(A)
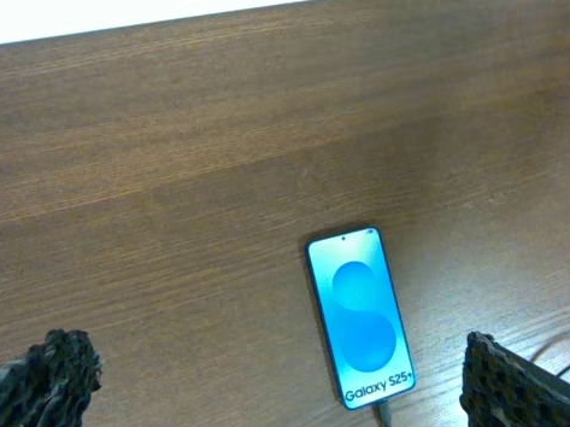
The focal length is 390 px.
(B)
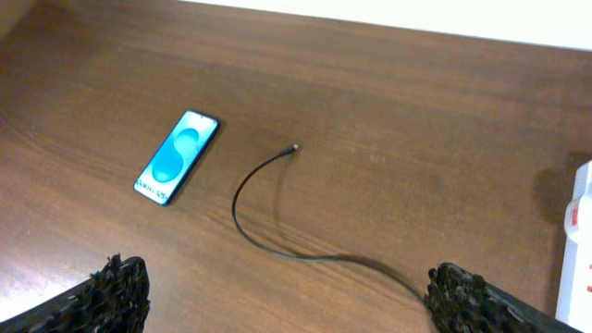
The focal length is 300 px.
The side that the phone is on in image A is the right.
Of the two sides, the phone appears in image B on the left.
